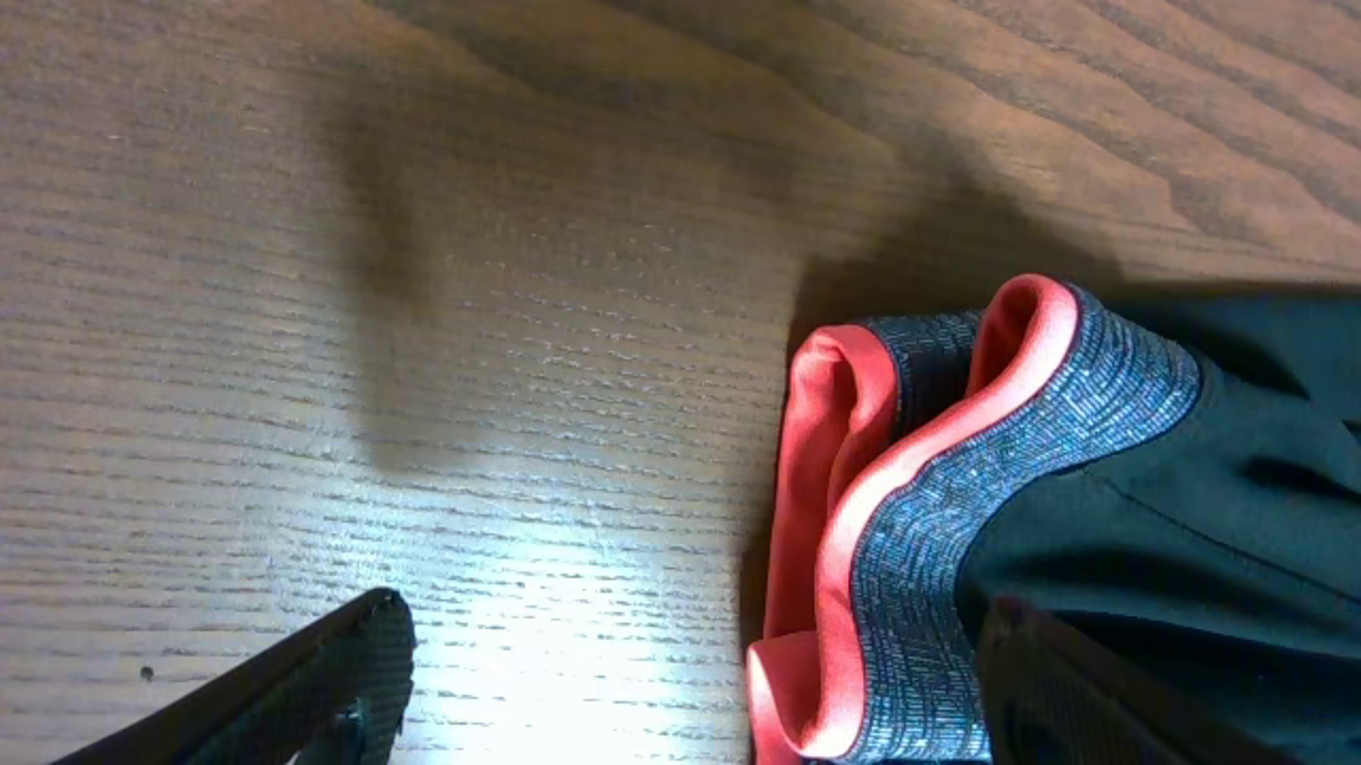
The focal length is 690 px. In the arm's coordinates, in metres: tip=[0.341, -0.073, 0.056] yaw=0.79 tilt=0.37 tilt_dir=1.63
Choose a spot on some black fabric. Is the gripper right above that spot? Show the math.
Black fabric: at (1183, 545)
Where the gripper would land: (607, 478)
Error right in the image ≈ 0.148 m
Error up in the image ≈ -0.022 m
Image right, in the arm's axes = (cos(yaw), sin(yaw)) = (cos(0.79), sin(0.79)) = (0.704, 0.710)
Image up, in the arm's axes = (-sin(yaw), cos(yaw)) = (-0.710, 0.704)
Move = error right * image right + error up * image up = 0.148 * (0.704, 0.710) + (-0.022) * (-0.710, 0.704) = (0.120, 0.090) m
Goal = tip + move = (0.341, -0.073) + (0.120, 0.090) = (0.461, 0.017) m
Distance to move = sqrt(0.120^2 + 0.090^2) = 0.150 m
Lined up (within 0.02 m)? 0.150 >= 0.02, so no
